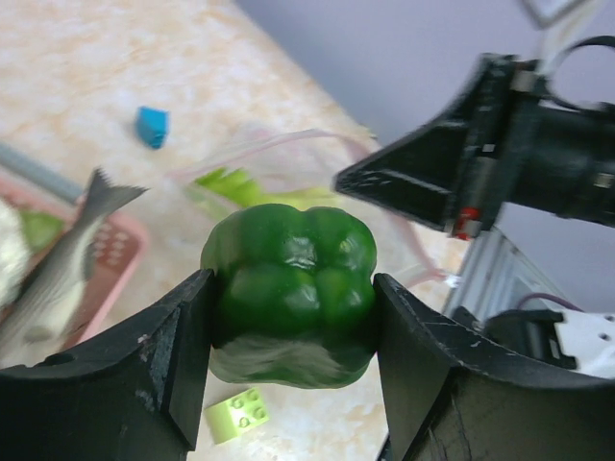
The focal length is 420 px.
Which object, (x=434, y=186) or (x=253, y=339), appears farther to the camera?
(x=434, y=186)

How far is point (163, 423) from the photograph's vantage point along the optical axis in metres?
0.086

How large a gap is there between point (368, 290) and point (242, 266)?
0.125ft

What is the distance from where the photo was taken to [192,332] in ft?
0.355

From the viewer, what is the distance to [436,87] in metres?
0.655

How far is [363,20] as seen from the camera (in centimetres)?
65.0

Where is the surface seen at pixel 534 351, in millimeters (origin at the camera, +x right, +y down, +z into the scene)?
(222, 118, 412)

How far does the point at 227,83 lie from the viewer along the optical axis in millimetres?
579

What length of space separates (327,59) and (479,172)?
0.564 meters

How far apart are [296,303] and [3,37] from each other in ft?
1.696

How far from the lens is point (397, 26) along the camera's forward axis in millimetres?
632

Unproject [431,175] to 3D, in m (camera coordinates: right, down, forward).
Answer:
(0.076, -0.034, 0.257)

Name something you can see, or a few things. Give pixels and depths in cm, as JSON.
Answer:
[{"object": "shiny green pepper", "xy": [290, 260], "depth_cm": 12.0}, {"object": "grey fish", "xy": [61, 279], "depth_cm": 29.0}]

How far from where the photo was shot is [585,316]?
41.2 cm

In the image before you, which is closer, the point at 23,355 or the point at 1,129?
the point at 23,355

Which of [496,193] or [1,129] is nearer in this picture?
[496,193]

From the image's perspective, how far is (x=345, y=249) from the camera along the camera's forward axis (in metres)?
0.124

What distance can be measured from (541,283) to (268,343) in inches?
29.32
